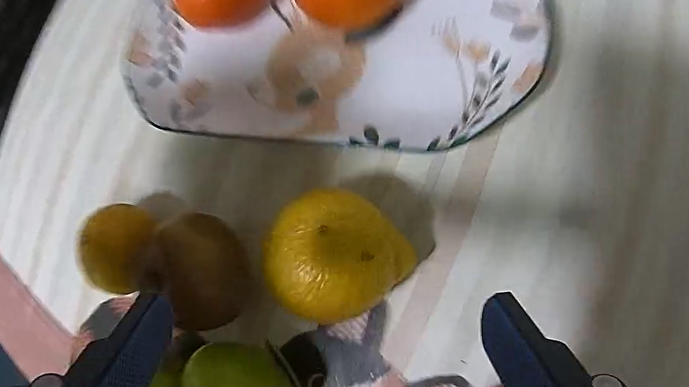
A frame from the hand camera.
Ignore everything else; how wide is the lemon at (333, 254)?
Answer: roughly 6.0 centimetres
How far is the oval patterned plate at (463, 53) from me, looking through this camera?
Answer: Approximately 21.9 centimetres.
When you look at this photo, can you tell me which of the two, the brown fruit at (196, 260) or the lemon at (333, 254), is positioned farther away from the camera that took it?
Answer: It's the brown fruit.
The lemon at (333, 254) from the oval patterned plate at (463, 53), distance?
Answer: Straight line: 13.3 centimetres.
